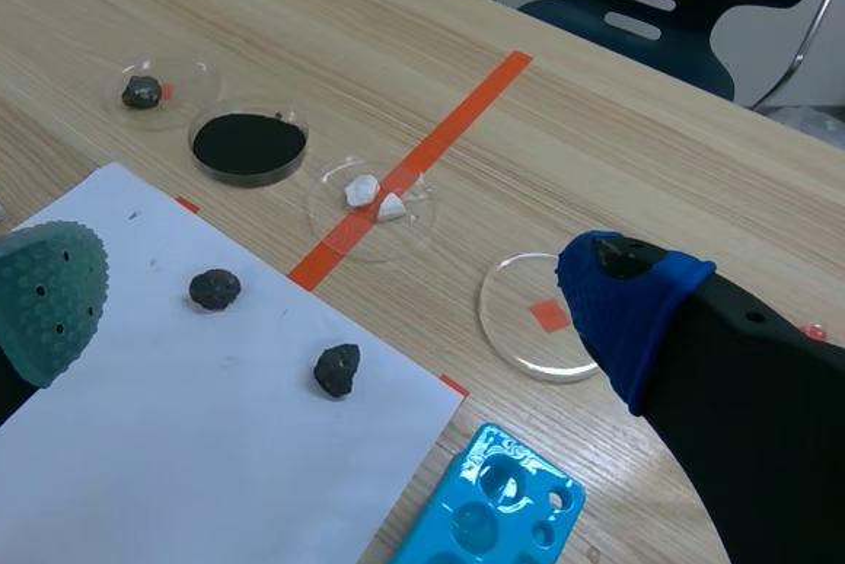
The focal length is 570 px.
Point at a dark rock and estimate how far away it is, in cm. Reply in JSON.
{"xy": [338, 363], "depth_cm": 31.4}
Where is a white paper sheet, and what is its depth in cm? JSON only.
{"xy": [185, 458], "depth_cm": 29.5}
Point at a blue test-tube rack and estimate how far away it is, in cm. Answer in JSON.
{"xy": [500, 515], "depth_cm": 22.3}
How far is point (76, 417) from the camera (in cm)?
30.4
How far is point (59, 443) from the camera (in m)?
0.29
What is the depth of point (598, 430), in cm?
32.1
